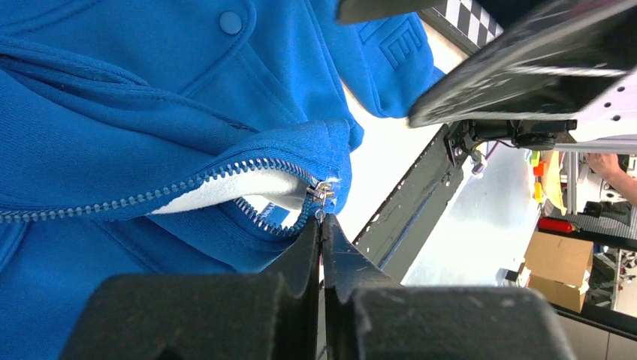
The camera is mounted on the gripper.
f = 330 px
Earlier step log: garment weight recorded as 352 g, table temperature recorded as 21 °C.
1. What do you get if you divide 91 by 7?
Dividing 91 by 7 gives 13.
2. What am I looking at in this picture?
A dark gripper is at the zipper of a blue fabric garment on a pale surface, with a cluttered workspace and part of a person's arm in the background.
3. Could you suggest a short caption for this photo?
A robotic gripper reaches for the zipper on a blue garment.
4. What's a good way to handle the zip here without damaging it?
Hold the fabric steady and pull the zipper tab gently along the line of the teeth, keeping loose cloth out of the way.
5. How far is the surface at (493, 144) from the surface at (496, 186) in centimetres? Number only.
10.1
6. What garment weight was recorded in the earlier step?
The recorded garment weight was 352 g.
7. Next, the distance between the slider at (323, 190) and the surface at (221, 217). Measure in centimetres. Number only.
6.0
